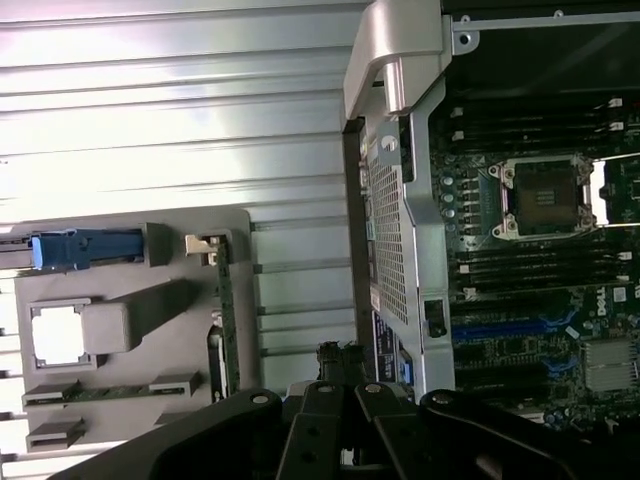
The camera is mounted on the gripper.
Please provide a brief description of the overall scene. An opened computer chassis with its circuit board exposed stands on the right, on a ridged metallic surface. On the left, a grey holder carries several computer parts, including a square silver piece and a blue component. Dark gripper fingers extend into view from the bottom edge.
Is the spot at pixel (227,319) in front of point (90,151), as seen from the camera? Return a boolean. True
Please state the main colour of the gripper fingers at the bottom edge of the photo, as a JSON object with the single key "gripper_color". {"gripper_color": "black"}
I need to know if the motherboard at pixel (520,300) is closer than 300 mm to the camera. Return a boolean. False
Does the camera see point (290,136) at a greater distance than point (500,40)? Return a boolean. True
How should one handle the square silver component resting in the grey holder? It should be held gently by its edges, without touching any contacts on its underside.
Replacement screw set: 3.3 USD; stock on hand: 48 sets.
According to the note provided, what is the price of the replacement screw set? 3.3 USD
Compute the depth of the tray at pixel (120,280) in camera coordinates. ~360 mm
